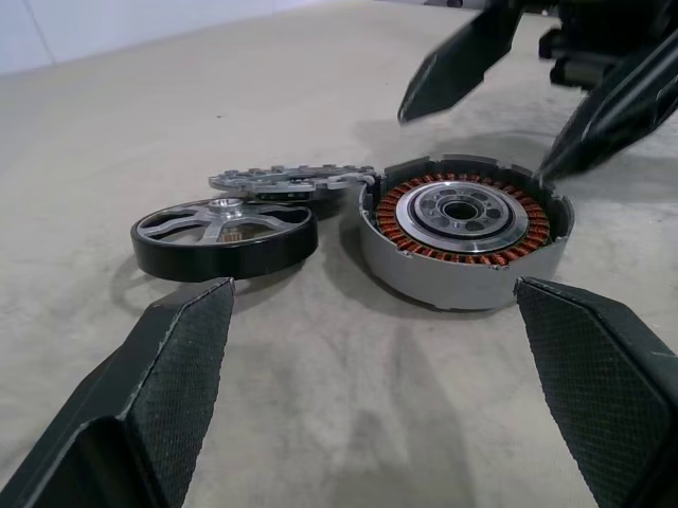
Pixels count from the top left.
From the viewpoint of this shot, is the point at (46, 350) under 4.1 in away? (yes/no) no
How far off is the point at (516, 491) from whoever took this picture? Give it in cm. approximately 10.2 cm
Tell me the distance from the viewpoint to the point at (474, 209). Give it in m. approximately 0.164 m
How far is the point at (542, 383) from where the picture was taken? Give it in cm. approximately 9.4 cm
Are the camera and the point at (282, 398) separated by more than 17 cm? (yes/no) no
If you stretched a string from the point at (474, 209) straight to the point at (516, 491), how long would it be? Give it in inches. approximately 4.0 in
